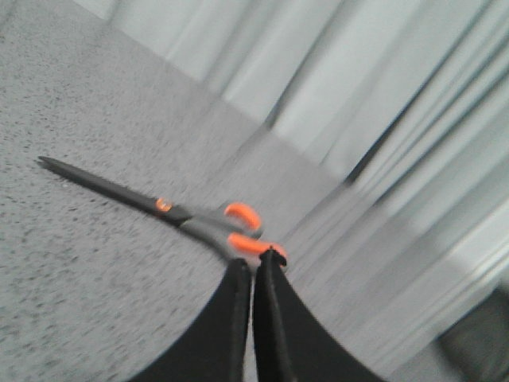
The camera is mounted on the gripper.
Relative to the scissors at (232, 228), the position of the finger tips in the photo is lower.
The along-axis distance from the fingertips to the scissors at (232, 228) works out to 0.185 metres.
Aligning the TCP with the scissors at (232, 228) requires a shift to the left.
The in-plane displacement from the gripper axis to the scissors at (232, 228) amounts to 0.015 metres to the left and 0.080 metres down.
